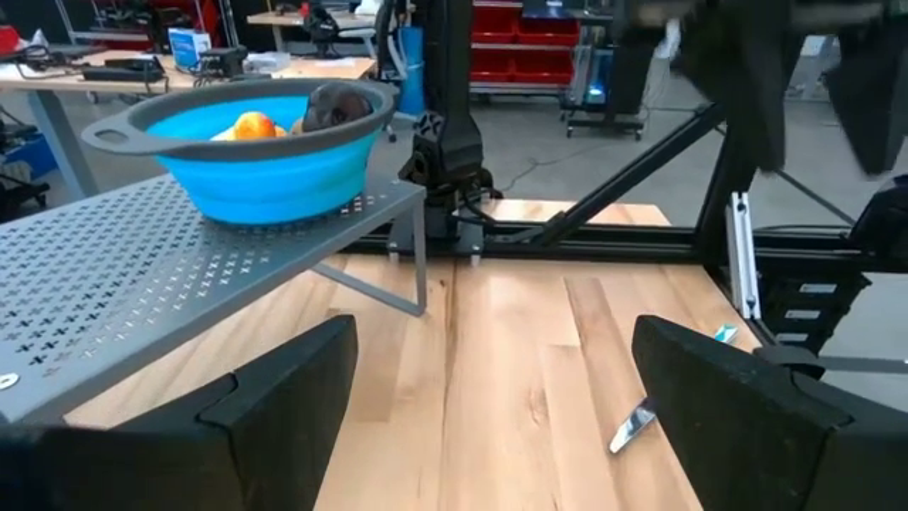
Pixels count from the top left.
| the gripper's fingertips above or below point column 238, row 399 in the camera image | above |
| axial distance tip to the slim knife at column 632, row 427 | 8.6 inches |
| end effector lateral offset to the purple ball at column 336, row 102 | 4.0 inches to the left |
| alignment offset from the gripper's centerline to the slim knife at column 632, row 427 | 5.3 inches to the right, then 8.2 inches down |
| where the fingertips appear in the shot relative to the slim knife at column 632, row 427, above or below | above |
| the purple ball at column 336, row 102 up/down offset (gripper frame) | 1.9 inches up |
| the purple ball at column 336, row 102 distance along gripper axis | 10.4 inches |
